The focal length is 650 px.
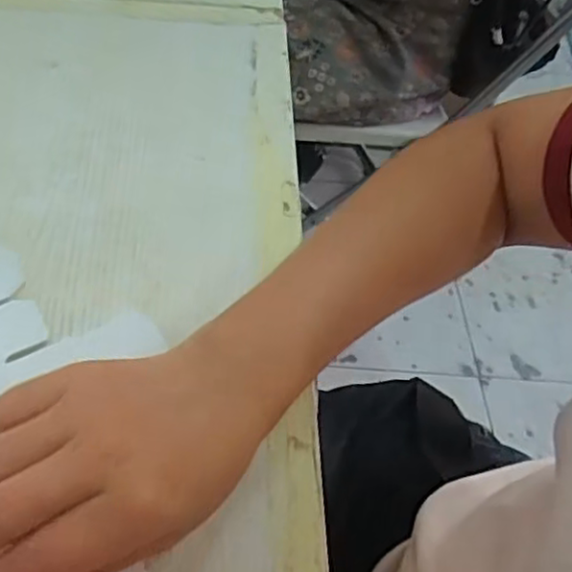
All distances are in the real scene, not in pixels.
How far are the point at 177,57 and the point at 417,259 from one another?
0.232 m

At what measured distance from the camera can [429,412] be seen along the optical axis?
0.540m

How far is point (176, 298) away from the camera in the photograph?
324 mm

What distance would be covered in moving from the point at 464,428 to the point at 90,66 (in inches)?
14.99

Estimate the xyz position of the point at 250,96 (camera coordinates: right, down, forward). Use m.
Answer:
(-0.025, -0.127, 0.433)

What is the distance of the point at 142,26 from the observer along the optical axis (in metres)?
0.459

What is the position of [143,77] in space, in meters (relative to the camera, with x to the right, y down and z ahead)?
(-0.097, -0.142, 0.426)

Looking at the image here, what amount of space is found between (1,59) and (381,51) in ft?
1.745

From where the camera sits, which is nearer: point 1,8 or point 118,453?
point 118,453

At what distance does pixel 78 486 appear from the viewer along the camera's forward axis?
201 millimetres

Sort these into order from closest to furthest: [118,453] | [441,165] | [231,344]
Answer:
[118,453]
[231,344]
[441,165]

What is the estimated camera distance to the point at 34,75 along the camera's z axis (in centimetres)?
41.7

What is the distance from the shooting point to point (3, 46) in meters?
0.428

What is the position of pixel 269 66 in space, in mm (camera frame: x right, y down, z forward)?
(-13, -153, 453)

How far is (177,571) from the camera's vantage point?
0.839ft

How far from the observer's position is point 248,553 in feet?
0.876

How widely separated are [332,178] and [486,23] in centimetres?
61.9

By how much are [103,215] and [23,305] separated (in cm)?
7.9

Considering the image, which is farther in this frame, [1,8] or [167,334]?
[1,8]

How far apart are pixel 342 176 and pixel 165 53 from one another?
39.99 inches

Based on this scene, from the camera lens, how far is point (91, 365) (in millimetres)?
240

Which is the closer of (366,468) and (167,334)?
(167,334)

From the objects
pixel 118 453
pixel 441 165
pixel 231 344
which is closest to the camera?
pixel 118 453
